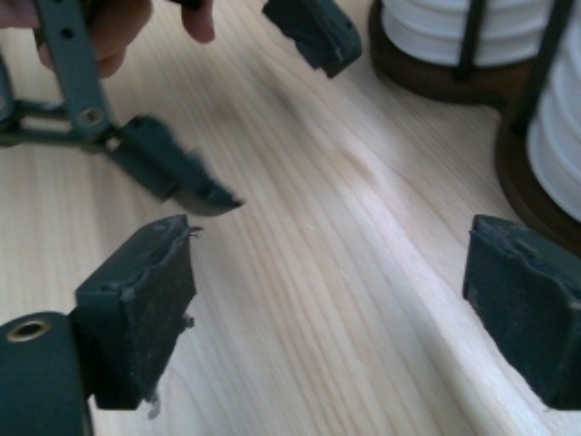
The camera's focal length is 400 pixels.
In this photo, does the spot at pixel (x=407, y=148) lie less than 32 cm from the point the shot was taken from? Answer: Yes
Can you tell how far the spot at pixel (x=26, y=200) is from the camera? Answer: 23.0 cm
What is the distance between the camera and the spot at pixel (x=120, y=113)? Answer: 24.3 cm
